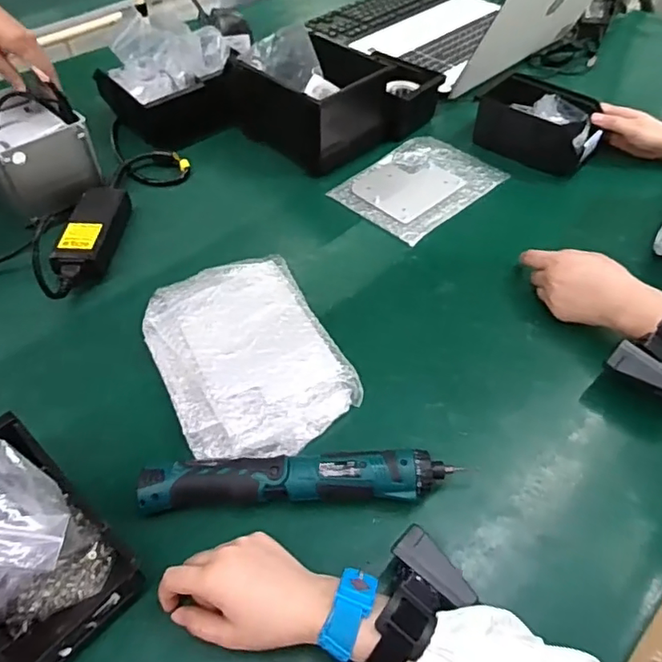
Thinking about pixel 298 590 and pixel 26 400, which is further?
pixel 26 400

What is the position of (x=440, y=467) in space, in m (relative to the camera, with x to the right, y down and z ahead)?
(0.094, 0.118, 0.472)

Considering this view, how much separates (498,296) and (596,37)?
730 mm

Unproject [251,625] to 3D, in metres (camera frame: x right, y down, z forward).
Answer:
(-0.055, 0.204, 0.380)

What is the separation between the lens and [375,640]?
0.368 meters

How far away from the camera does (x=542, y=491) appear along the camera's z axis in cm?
49.5

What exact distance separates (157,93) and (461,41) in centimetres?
59.8

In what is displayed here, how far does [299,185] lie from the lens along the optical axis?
79.2cm

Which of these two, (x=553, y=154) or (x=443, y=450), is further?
(x=553, y=154)

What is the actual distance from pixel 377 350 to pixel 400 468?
160mm

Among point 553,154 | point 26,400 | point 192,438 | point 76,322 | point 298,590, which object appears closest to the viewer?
point 298,590

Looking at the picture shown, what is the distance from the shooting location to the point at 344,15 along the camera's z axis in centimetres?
111.6

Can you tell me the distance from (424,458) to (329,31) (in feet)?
3.019

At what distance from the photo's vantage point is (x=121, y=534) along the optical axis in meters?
0.453

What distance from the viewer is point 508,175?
2.591 ft

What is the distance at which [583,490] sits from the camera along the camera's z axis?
0.487 metres

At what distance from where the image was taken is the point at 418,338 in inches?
24.14

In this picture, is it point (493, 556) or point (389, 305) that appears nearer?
point (493, 556)

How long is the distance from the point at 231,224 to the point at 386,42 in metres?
0.557

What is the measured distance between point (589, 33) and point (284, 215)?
0.764 m

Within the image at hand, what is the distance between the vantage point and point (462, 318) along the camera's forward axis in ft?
2.086

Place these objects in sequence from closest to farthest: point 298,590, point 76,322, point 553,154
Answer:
point 298,590, point 76,322, point 553,154

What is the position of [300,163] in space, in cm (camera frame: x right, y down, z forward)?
(-4.6, -24.9, 81.6)
